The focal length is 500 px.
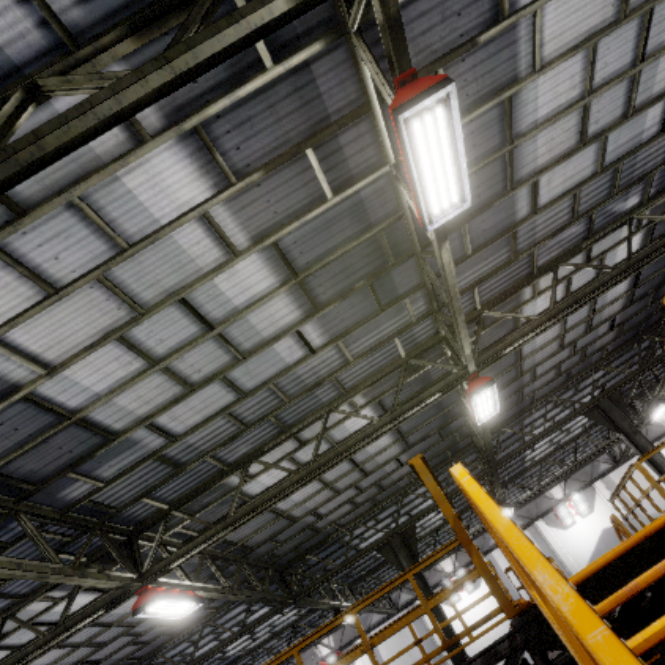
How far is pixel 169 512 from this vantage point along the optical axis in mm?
10540

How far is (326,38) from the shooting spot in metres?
5.04

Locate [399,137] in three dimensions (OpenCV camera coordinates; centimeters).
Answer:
(63, -182, 459)

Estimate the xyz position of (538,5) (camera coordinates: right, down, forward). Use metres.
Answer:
(2.48, -3.93, 5.78)

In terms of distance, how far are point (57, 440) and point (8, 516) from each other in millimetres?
1533

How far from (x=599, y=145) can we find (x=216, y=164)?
21.8 ft

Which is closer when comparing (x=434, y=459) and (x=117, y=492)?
(x=117, y=492)

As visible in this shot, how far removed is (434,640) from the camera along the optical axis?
27.3 metres

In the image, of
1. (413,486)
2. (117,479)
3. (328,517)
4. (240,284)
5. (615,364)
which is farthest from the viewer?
(615,364)

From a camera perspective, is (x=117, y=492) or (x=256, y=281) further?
(x=117, y=492)

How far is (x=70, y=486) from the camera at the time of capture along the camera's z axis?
8.72m

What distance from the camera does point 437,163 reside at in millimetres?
4931

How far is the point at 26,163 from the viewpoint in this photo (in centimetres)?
369

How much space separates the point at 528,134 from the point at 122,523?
33.6 feet

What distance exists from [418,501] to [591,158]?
14.0 meters

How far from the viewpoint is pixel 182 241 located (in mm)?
6163

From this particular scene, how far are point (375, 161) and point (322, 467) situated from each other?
5.94 m

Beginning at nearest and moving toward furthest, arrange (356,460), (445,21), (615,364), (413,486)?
(445,21), (356,460), (413,486), (615,364)

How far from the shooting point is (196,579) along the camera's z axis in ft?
39.3

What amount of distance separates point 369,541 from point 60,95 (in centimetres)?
1873

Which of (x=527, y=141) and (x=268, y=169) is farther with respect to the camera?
(x=527, y=141)

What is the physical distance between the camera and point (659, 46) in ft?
23.8

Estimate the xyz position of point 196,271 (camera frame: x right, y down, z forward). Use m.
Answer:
(-1.74, -0.80, 6.59)
